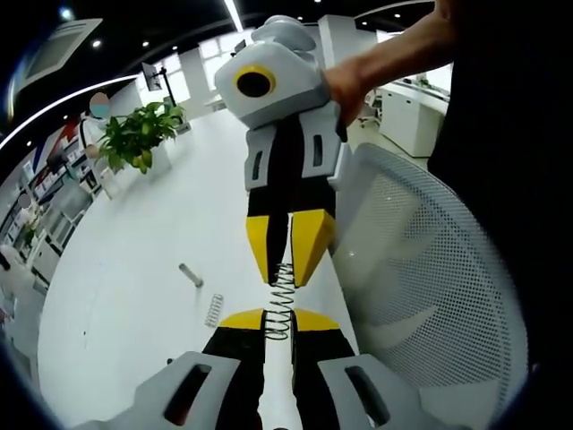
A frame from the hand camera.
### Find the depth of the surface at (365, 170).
0.237 metres

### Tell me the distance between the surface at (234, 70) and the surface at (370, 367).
0.170 metres

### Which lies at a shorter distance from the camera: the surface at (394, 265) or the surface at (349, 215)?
The surface at (394, 265)

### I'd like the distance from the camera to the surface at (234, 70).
0.092 metres

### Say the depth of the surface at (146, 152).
0.538 metres

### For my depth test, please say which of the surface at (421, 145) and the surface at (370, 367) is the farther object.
The surface at (421, 145)

